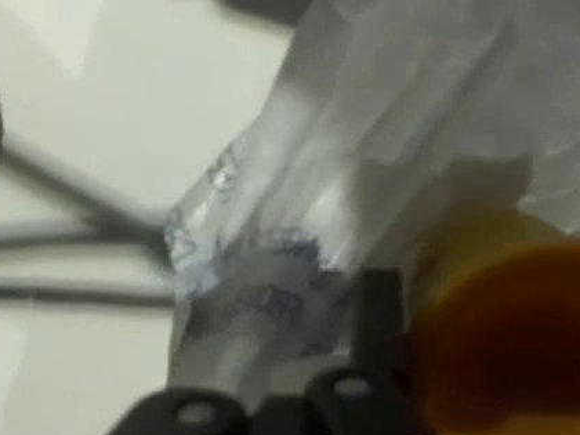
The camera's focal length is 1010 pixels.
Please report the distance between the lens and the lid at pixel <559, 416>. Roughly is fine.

158 mm

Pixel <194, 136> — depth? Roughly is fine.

217 mm

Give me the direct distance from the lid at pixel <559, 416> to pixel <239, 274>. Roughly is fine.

57 mm

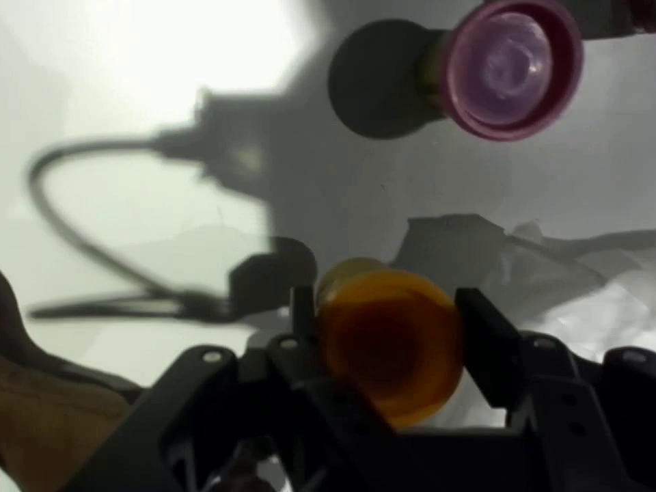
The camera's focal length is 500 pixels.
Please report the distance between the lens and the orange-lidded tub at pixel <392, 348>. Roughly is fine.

161 mm

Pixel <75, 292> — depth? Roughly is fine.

244 mm

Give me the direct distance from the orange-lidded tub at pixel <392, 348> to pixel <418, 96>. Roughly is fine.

129 mm

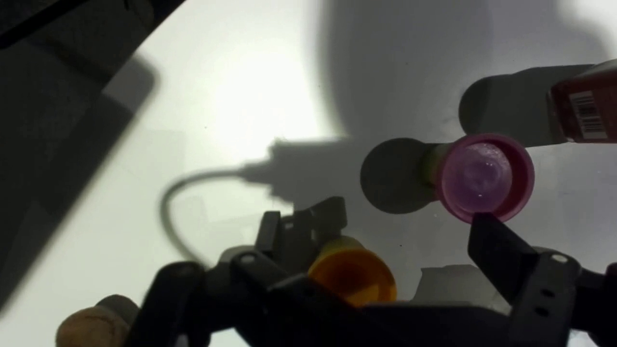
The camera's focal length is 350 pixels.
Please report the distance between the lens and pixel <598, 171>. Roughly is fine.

244 mm

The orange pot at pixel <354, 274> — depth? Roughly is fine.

194 mm

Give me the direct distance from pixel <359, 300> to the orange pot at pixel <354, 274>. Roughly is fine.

15 mm

